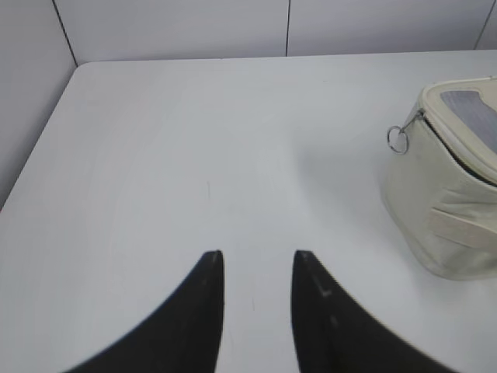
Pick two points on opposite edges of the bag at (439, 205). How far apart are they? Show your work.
Physical size ≈ 18.9 cm
Endpoints: (439, 82), (439, 276)
Size in the image = 276 - 82 = 194 px
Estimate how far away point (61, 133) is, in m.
0.512
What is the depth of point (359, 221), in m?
0.432
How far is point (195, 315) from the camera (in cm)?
8.0
